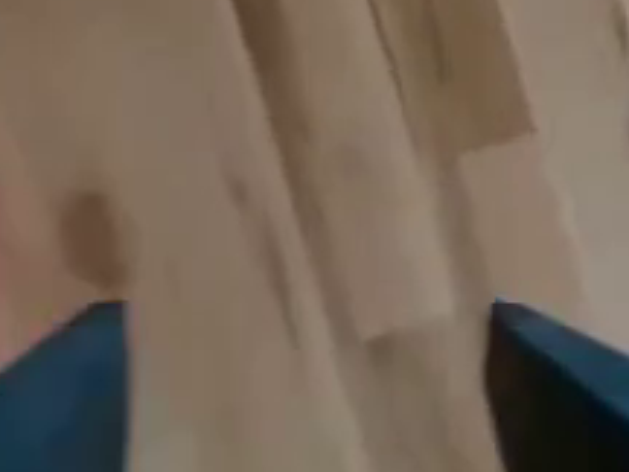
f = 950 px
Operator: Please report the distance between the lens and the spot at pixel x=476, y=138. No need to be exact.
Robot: 13 in
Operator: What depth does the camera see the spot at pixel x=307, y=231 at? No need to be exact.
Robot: 12 in
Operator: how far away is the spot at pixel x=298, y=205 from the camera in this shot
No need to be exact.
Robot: 12 in
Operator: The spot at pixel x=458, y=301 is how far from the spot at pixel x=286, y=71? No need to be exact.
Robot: 4 in
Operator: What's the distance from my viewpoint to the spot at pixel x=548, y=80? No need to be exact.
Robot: 13 in
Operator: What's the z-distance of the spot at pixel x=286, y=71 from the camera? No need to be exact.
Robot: 12 in
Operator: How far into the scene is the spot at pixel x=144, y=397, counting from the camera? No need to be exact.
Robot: 12 in
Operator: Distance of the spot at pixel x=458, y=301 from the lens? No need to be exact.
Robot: 13 in
